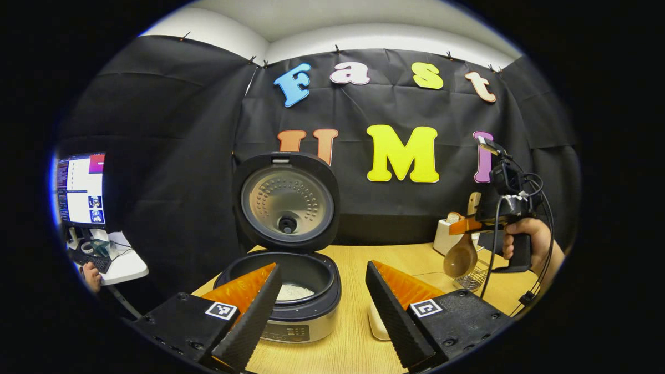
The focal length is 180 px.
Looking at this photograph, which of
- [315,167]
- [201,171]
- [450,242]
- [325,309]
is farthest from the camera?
[201,171]

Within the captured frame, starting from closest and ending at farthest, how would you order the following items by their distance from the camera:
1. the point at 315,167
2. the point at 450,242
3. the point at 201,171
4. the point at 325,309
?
the point at 325,309, the point at 315,167, the point at 450,242, the point at 201,171

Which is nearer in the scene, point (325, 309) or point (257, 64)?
point (325, 309)

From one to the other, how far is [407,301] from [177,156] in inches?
37.16

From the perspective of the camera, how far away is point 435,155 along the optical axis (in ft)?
2.266

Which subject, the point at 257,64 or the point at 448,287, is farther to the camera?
the point at 257,64

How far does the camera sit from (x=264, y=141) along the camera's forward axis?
34.17 inches

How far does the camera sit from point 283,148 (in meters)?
0.865

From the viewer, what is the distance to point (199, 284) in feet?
1.937

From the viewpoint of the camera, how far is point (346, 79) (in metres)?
0.795

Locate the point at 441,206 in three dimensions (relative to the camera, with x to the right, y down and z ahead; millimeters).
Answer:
(500, 99, 696)

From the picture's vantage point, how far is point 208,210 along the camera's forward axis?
0.726 m

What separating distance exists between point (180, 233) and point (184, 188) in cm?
24.7

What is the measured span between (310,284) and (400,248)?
1.747 feet

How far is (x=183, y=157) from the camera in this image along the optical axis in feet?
1.983

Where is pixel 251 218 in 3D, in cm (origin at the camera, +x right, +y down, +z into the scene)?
(-16.8, 7.5, 33.4)

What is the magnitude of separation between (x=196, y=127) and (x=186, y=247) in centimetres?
68.4

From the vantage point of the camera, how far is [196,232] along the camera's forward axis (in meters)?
0.648

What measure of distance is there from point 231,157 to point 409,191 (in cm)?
93.9

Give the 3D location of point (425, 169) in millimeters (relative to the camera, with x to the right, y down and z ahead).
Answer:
(413, -90, 707)

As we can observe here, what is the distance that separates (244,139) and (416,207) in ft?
3.200

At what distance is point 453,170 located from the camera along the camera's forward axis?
670mm

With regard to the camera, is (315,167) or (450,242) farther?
(450,242)
